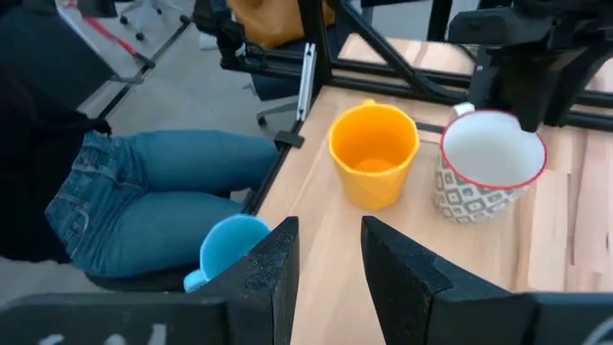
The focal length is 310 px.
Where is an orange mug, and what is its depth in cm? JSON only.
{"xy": [373, 152], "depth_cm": 36.9}
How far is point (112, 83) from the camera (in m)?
2.180
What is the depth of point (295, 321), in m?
0.324
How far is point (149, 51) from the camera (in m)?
2.318
